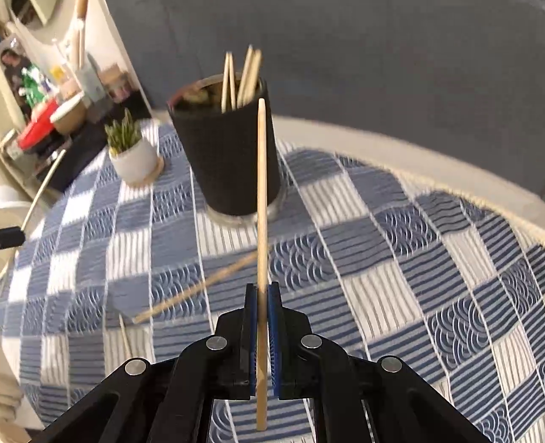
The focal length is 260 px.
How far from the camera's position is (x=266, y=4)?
0.968ft

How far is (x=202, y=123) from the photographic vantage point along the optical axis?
0.221 metres

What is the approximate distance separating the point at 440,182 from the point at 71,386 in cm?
60.6

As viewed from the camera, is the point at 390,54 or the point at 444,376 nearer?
the point at 444,376

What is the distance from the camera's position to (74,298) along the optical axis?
0.291m

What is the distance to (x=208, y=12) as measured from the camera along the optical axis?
334mm

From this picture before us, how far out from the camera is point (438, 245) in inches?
11.07

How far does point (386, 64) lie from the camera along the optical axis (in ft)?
0.992

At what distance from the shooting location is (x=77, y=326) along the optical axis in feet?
0.875

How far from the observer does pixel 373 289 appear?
266mm

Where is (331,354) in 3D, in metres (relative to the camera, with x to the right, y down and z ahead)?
(0.019, 0.042, 0.074)

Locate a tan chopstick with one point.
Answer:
(262,200)

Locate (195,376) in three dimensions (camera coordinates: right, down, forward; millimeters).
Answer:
(-21, 44, 62)

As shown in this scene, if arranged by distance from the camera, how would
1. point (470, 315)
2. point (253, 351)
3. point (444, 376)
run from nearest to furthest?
point (253, 351) < point (444, 376) < point (470, 315)

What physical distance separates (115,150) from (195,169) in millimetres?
201

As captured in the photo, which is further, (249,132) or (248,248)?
(248,248)

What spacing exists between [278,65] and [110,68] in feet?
1.448

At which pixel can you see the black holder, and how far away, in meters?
(230, 157), 0.257 meters

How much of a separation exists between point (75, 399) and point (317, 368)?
0.346 meters
